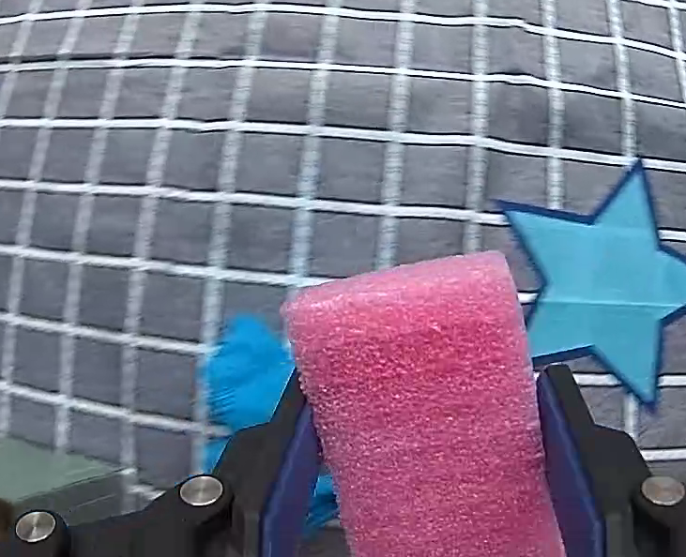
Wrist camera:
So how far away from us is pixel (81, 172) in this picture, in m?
The camera is separated from pixel (81, 172) by 0.282 metres.
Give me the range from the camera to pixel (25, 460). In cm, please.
The camera sees pixel (25, 460) at a depth of 24.4 centimetres.
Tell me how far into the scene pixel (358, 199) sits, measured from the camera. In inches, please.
Pixel (358, 199) is at a depth of 10.6 inches.
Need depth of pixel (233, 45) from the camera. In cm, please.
The depth of pixel (233, 45) is 28.6 centimetres.
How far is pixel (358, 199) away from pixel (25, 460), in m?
Pixel (358, 199) and pixel (25, 460) are 0.211 metres apart.
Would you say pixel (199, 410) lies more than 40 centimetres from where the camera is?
no
